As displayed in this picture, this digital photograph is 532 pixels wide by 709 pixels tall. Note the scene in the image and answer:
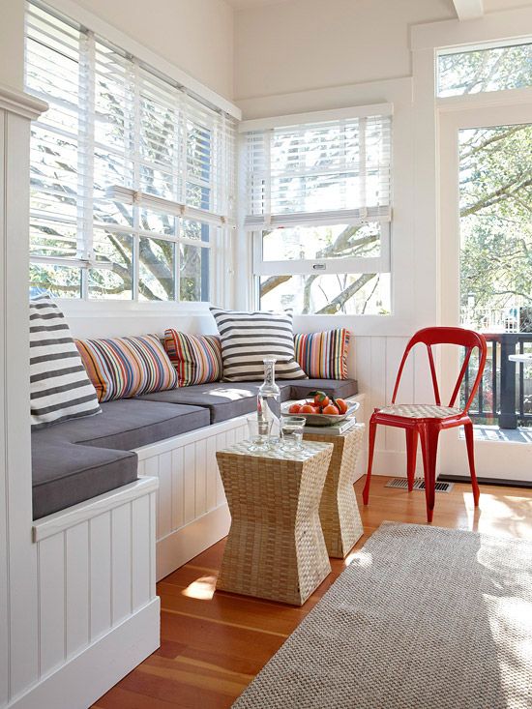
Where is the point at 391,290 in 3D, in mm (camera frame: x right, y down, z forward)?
(780, -398, 4094)

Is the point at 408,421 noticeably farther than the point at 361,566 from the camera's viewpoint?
Yes

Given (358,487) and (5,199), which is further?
(358,487)

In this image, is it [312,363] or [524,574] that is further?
[312,363]

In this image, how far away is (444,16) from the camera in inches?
151

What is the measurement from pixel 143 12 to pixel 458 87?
1.86m

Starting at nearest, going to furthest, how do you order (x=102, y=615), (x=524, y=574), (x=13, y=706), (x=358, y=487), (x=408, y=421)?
(x=13, y=706), (x=102, y=615), (x=524, y=574), (x=408, y=421), (x=358, y=487)

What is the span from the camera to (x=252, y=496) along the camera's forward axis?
2250mm

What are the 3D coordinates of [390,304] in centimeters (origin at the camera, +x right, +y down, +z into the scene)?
(78, -31, 411)

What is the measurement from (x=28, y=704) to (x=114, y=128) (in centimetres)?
260

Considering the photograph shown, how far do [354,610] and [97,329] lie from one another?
5.83 feet

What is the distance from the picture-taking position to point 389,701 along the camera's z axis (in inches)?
63.1

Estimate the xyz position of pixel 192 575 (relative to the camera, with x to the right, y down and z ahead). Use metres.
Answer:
(-0.27, 0.82, 2.43)

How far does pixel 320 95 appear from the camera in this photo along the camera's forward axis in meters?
4.16

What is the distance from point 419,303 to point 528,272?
0.64 meters

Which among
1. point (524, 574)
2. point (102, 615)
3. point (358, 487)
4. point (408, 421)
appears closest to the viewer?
point (102, 615)

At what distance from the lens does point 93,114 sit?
3045mm

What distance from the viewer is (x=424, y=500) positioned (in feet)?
11.3

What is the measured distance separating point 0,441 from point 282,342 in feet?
8.57

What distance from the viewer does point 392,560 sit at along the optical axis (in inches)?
99.7

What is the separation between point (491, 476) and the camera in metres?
3.88

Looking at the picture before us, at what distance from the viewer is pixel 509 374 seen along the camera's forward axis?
3.86 meters

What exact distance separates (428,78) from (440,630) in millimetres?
3163
